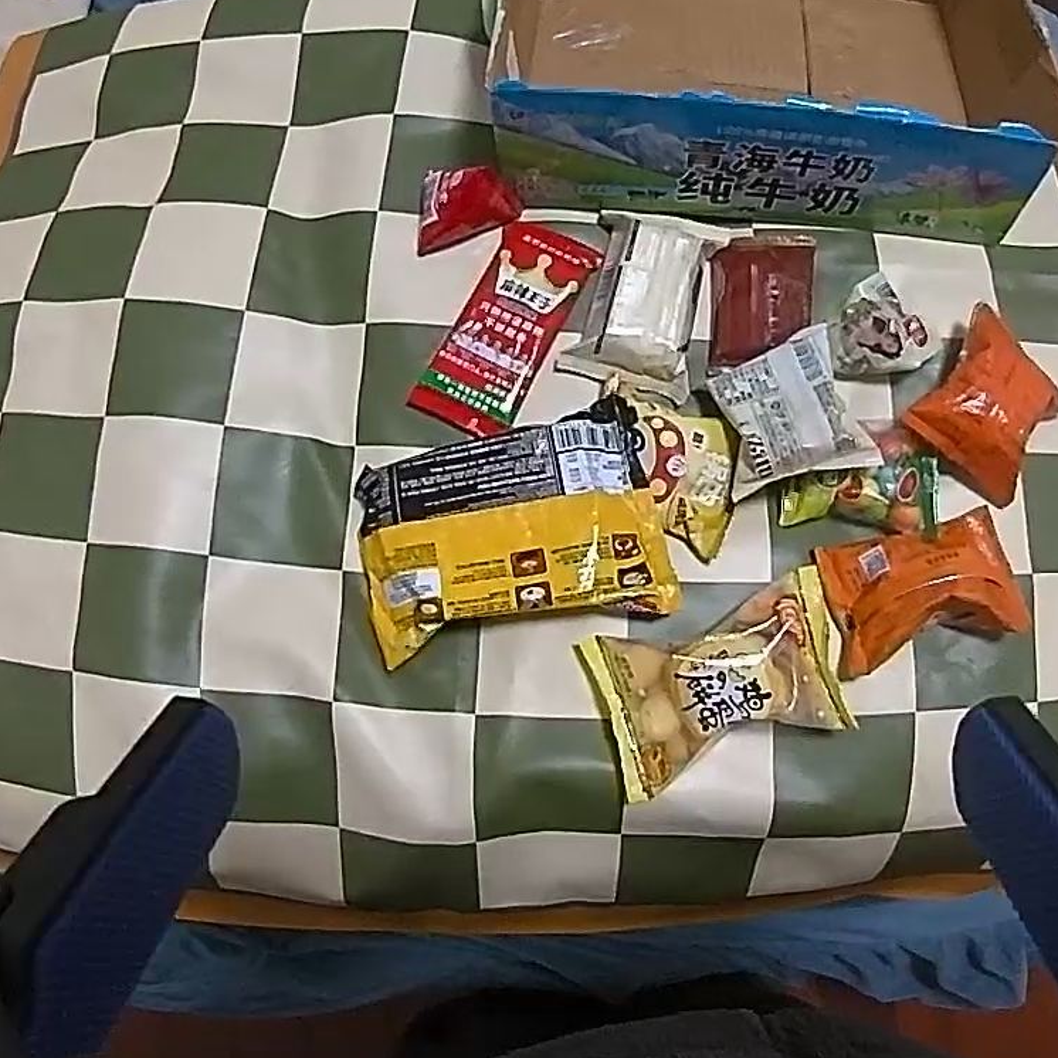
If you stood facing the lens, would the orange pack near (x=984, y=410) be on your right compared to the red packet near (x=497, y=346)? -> No.
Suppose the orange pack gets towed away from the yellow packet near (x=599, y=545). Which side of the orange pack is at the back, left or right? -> Left.
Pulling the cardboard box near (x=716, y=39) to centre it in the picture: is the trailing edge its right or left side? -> Right.
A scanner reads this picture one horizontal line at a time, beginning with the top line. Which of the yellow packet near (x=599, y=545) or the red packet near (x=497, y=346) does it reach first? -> The red packet.
